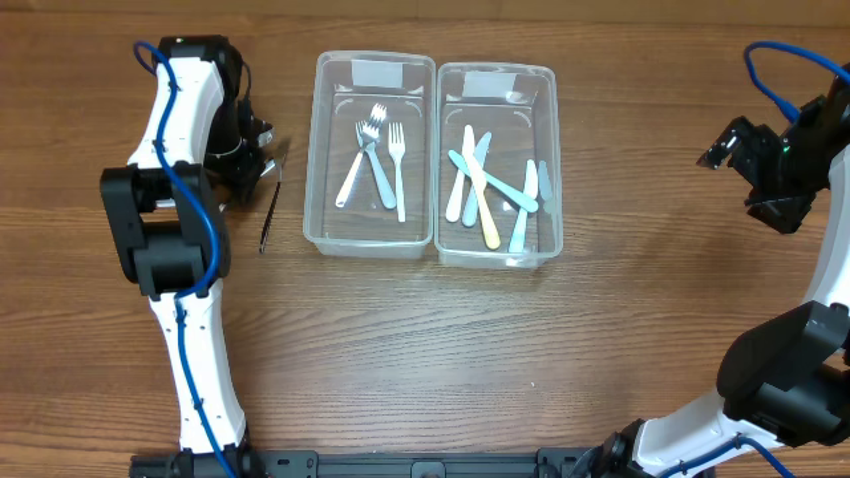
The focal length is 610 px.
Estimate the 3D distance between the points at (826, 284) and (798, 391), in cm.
8.6
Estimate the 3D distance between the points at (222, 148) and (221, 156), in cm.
1.5
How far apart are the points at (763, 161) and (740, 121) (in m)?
0.061
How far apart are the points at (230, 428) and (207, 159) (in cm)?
36.2
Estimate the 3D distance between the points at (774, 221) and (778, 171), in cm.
8.5
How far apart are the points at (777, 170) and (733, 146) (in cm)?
6.7
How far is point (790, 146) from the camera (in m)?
0.653
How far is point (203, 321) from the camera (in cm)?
62.1
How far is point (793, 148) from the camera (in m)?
0.646
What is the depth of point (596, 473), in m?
0.750
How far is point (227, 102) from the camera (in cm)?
76.6
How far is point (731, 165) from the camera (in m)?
0.695
